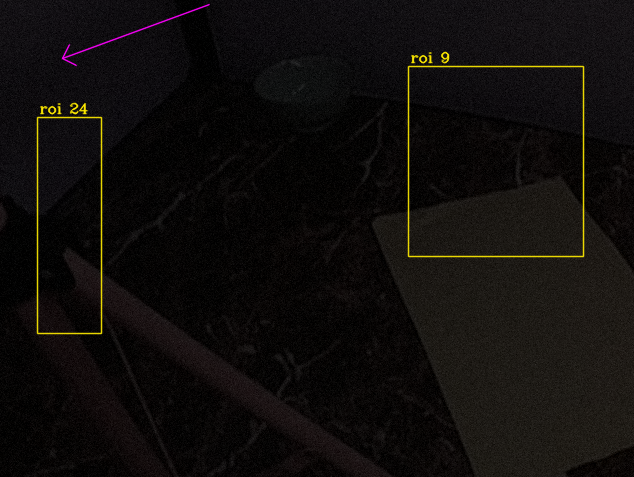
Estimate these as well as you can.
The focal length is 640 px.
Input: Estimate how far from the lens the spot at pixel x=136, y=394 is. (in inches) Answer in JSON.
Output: {"value_in": 19.7}
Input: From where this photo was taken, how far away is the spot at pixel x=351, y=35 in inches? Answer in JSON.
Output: {"value_in": 32.7}
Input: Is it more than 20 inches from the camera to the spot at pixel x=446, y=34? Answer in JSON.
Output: {"value": true}
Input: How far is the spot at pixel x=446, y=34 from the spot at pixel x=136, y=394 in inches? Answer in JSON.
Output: {"value_in": 22.0}
